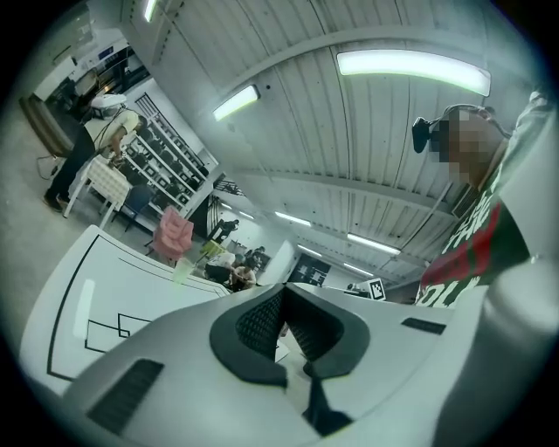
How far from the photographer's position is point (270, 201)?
453.1 cm

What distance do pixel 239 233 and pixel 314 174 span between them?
388.0 cm

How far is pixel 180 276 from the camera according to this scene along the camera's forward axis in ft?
1.561

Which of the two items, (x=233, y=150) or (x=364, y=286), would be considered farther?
(x=233, y=150)

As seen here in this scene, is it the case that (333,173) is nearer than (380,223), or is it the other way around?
(333,173)

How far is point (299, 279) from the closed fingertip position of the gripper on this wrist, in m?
5.617

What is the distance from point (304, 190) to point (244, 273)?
8.011 feet

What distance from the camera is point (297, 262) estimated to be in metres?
5.423

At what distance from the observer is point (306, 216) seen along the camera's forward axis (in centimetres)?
405.7

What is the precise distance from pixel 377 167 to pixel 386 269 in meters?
4.299

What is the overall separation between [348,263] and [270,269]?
10.184ft

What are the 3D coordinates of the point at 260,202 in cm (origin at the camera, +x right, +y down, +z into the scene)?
(-78.7, -71.1, 496.5)

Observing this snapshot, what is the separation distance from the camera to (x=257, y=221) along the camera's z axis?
5402 millimetres

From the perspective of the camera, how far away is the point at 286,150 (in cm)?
227.8

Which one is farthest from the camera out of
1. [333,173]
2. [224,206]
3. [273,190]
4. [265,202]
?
[224,206]

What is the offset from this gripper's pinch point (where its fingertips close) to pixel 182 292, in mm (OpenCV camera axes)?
(-420, 240, 325)

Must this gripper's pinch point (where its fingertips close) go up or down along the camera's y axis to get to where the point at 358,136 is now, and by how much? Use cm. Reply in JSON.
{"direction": "up", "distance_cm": 114.2}

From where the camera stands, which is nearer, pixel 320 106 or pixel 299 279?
pixel 320 106

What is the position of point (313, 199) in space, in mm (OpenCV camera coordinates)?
(765, -536, 3124)

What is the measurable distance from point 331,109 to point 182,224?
9.866 ft

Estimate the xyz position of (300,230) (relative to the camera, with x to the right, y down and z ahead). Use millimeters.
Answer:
(761, 383, 5369)

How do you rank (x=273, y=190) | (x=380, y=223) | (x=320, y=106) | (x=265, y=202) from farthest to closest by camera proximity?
(x=265, y=202) > (x=273, y=190) > (x=380, y=223) > (x=320, y=106)

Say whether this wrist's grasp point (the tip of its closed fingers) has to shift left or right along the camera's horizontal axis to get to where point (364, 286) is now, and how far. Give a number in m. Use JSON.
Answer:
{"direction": "right", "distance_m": 0.218}

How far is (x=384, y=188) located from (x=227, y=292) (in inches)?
92.55

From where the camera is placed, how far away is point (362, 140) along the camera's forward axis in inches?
55.00

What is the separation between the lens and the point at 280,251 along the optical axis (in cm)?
506.3

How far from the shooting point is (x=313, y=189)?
282.5 centimetres
